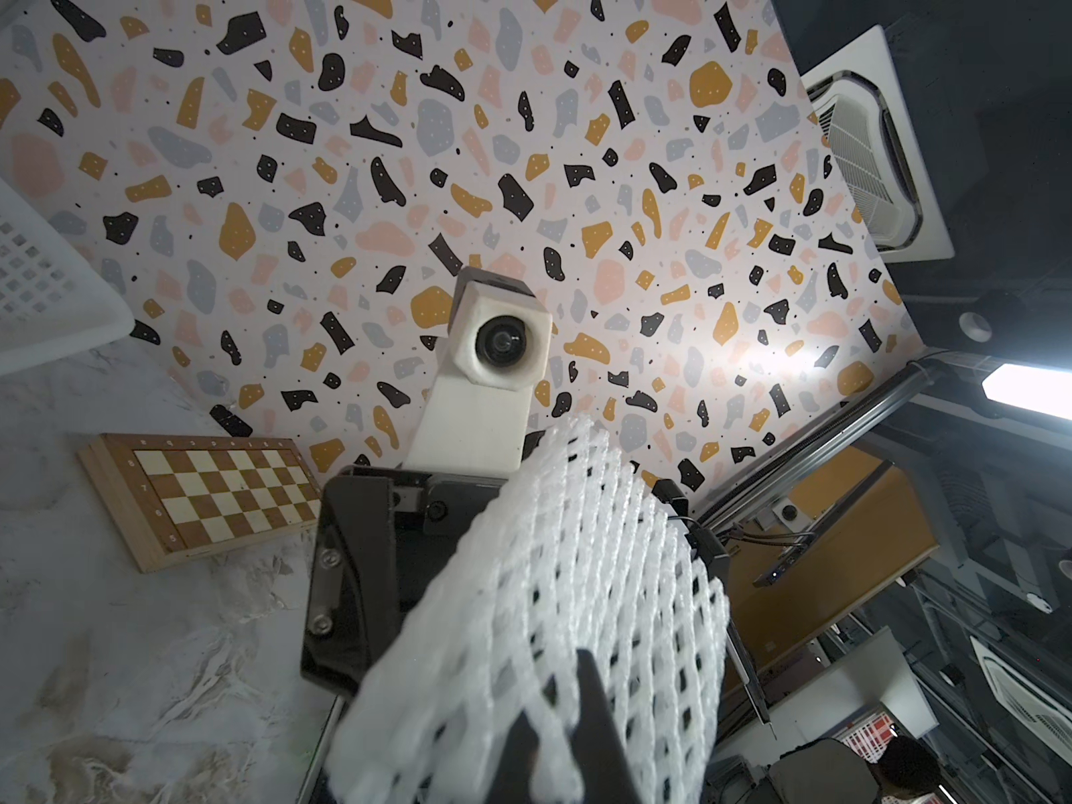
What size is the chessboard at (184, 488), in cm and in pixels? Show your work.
Actual size ≈ 22.0 cm
Opposite edges: (108, 507), (303, 460)
Apparent size = √((303 − 108)² + (507 − 460)²) = 201 px
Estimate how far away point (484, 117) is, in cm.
59.6
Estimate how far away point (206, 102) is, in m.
0.53
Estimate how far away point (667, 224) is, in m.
0.68
